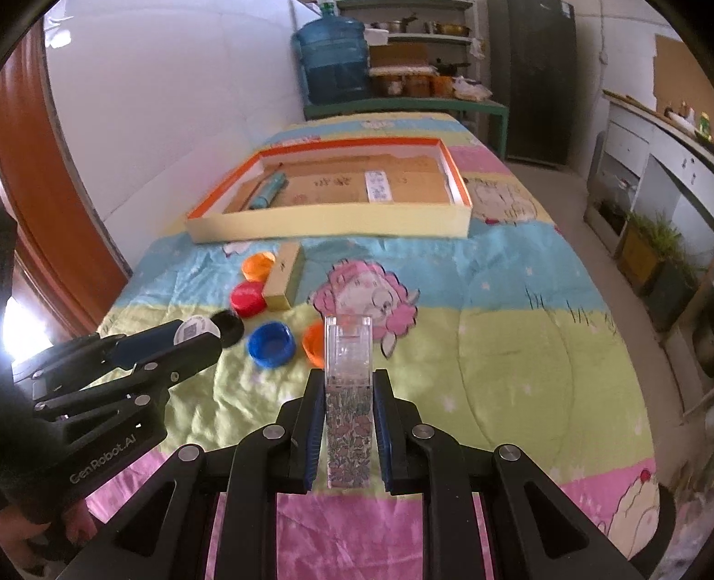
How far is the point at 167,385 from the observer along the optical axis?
0.334 ft

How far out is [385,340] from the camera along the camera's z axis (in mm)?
176

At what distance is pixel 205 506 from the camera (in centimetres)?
5.1

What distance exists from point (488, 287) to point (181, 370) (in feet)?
0.685

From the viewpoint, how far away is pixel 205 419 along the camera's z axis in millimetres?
145

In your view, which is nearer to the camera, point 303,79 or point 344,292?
point 344,292

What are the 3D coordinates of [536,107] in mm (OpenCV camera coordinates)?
(1276, -1321, 1392)

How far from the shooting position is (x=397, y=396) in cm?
14.9

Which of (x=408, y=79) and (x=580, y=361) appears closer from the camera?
(x=580, y=361)

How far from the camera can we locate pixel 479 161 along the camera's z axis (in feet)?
1.275

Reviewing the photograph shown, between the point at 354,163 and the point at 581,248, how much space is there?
48.43 inches

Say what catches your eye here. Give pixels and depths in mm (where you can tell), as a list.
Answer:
- white cap (197, 328): 150 mm
- clear plastic case (349, 380)

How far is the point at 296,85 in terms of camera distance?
2.744ft

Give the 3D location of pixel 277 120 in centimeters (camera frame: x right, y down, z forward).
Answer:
(-23.5, -51.3, 71.3)

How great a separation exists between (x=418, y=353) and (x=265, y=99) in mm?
782

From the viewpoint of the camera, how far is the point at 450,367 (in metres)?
0.158

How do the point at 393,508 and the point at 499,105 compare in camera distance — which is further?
the point at 499,105

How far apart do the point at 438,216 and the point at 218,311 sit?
7.91 inches
